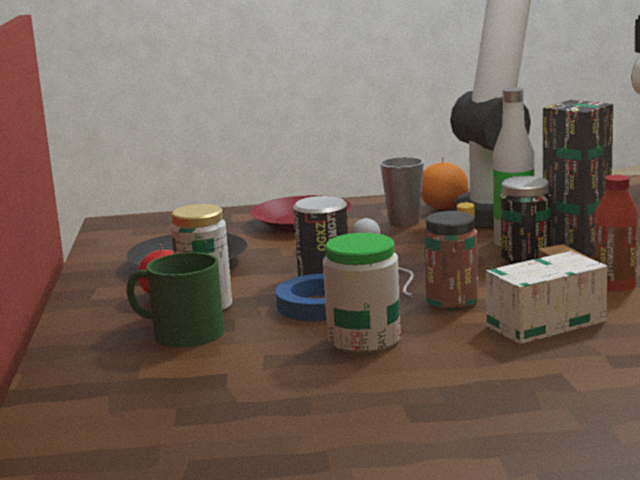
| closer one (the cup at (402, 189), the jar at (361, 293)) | The jar |
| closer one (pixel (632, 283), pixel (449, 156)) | Pixel (632, 283) |
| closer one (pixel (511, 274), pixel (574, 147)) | Pixel (511, 274) |
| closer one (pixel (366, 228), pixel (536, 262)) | Pixel (536, 262) |
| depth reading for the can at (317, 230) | 1.51 m |
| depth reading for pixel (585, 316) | 1.34 m |
